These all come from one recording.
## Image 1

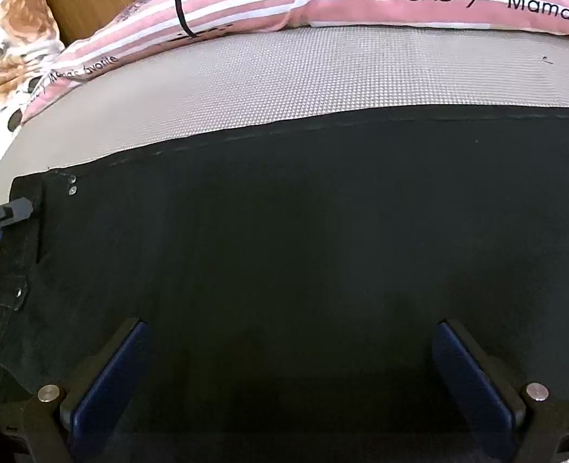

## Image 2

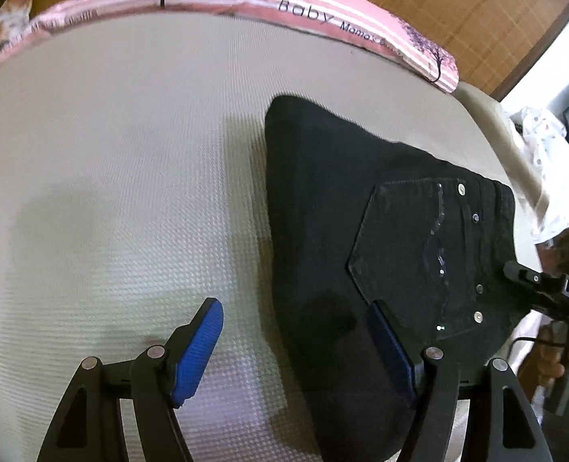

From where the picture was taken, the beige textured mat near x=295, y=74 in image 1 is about 23.5 cm away.
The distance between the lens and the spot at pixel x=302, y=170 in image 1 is 18.5 cm.
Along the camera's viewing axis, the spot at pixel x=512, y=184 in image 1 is 14.3 cm out.
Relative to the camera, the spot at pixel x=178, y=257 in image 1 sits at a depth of 17.9 cm.
